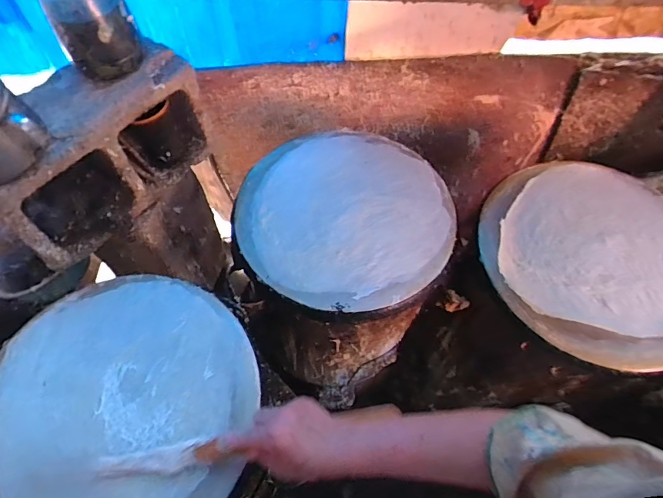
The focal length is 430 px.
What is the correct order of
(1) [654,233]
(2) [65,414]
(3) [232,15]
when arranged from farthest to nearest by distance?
(3) [232,15] > (1) [654,233] > (2) [65,414]

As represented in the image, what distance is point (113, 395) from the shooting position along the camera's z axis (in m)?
0.556

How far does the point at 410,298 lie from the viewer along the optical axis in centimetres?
67.4

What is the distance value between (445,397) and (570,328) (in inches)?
20.10

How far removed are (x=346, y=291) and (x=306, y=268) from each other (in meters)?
0.075

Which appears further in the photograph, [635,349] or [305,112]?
[305,112]

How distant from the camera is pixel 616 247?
0.696m

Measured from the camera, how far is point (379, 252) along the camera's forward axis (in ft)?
2.255

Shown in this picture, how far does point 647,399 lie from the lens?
0.745m

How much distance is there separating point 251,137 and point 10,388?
2.430ft

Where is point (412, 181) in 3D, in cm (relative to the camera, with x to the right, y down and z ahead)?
(14.5, -12.1, 77.8)

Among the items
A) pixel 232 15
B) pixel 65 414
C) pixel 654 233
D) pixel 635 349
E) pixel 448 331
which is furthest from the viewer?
pixel 448 331

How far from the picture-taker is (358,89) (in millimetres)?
934

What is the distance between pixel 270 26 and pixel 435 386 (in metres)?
0.916

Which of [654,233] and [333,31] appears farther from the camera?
[333,31]

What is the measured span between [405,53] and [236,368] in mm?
713

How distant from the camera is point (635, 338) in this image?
0.634 metres

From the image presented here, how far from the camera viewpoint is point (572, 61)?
0.859 metres

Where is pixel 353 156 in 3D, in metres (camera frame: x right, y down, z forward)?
(0.039, -0.170, 0.795)

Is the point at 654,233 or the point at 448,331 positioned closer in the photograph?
the point at 654,233

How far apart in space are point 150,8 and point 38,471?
2.556ft

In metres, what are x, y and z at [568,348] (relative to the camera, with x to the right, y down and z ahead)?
(0.345, 0.145, 0.633)

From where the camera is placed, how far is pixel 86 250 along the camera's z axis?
2.430 ft
